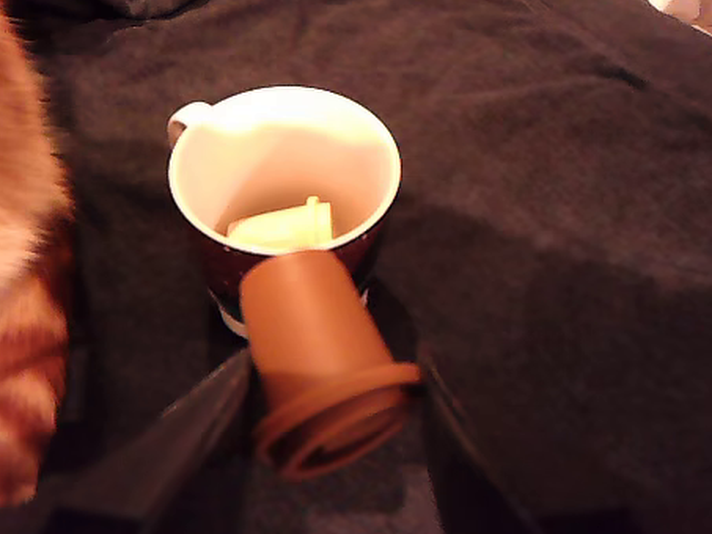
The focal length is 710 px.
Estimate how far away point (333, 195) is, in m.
0.291
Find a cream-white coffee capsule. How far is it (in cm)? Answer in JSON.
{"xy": [285, 225], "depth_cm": 27.1}
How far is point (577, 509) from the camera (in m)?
0.073
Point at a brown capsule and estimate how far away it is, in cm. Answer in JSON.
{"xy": [315, 340], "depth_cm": 11.9}
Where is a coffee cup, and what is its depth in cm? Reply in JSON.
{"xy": [285, 165], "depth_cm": 29.3}
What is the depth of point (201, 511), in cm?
9.1
